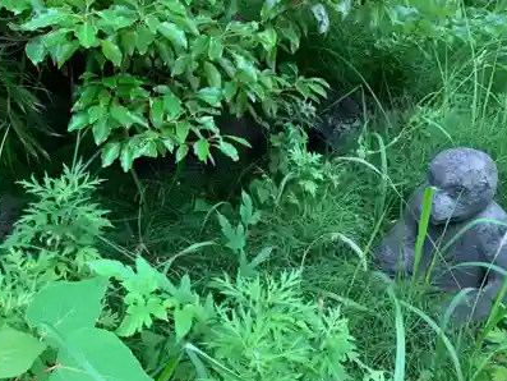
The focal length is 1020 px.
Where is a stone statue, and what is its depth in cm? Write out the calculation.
Position in the image: (450, 220)
Edges: (456, 148), (456, 320)
Size in pixels = 320 - 148 = 172 px
True size: about 45.0 cm
Depth = focal length * true size / size in pixels = 1020 * 45.0 / 172 = 266.9 cm
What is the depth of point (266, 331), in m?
2.159
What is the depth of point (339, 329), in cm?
218.6
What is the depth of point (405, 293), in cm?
261.5
